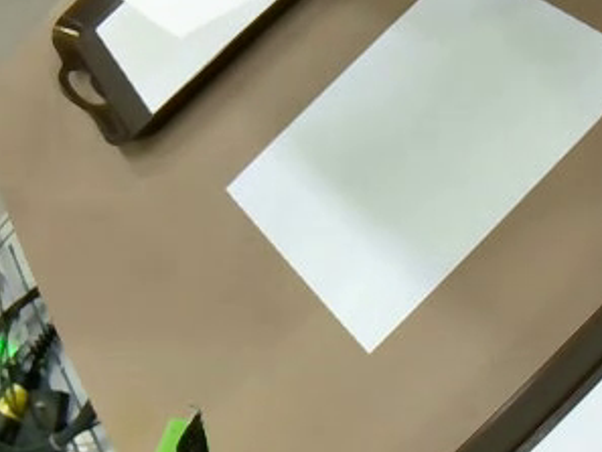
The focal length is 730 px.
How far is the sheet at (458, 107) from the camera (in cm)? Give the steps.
Actual span: about 29.5 cm
Endpoints: (296, 273), (556, 8)
Apparent span = sqrt((556 - 296)^2 + (273 - 8)^2) = 371 px
Depth = focal length * actual span / apparent span = 730 * 29.5 / 371 = 58.0 cm
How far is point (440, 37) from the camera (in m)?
0.600
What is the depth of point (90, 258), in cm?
64.0
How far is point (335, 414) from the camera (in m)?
0.487
